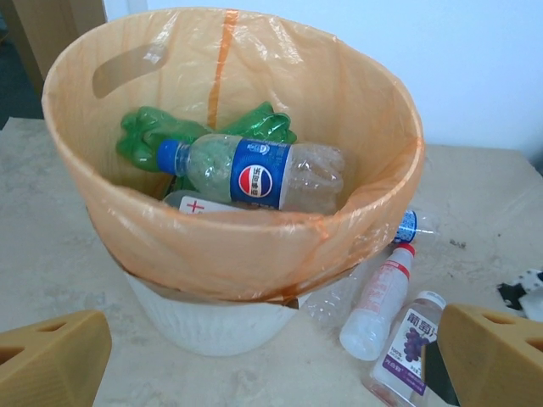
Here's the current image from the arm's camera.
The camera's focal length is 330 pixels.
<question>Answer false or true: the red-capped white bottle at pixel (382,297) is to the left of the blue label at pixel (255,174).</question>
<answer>false</answer>
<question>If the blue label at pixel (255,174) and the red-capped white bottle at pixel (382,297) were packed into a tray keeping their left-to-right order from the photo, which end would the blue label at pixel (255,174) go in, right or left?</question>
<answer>left</answer>
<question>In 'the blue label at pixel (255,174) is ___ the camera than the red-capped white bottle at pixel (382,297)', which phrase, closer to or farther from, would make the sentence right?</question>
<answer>closer to</answer>
